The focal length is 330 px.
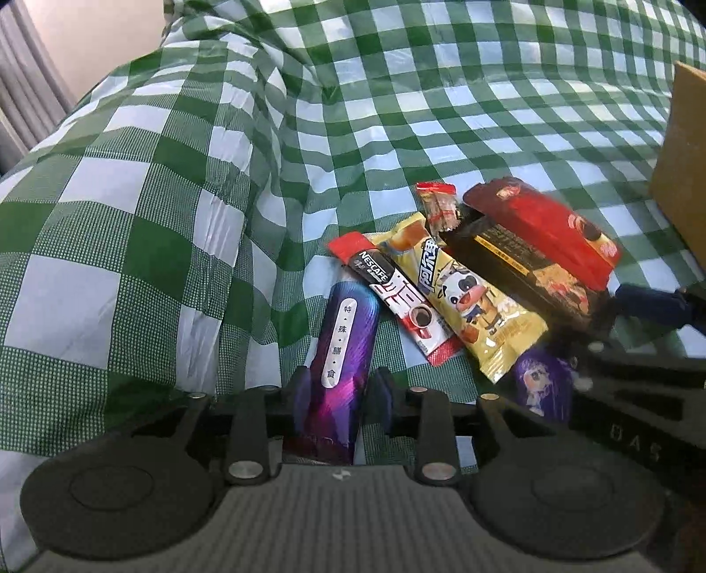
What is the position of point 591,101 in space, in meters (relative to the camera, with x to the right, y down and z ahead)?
(0.318, -0.250, 0.275)

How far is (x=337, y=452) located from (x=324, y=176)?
0.754ft

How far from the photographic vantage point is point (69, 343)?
6.3 cm

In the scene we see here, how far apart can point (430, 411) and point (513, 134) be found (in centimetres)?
30.8

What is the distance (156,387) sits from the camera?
83 millimetres

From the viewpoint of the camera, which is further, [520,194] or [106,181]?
[520,194]

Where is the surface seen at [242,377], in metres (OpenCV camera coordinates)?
(-0.047, 0.038, 0.143)

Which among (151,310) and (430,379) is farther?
(430,379)

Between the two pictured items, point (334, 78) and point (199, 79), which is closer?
point (199, 79)

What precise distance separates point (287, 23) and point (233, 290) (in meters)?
0.342

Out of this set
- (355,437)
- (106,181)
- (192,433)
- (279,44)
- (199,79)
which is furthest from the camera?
(279,44)

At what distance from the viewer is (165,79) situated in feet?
0.562

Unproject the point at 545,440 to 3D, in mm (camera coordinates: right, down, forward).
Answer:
(49, 35, 63)

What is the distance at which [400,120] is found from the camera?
32.1cm

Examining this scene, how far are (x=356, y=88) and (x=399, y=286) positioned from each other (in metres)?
0.286

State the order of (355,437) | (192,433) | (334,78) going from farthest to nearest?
(334,78) → (355,437) → (192,433)

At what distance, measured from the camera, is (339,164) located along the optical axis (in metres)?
0.293

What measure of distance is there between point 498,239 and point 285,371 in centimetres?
14.2

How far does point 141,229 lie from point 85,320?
1.59 inches

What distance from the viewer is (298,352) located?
0.597ft

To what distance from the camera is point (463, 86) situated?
32.4cm

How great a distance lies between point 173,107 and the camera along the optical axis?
147 mm

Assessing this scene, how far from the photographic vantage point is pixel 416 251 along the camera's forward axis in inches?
7.34
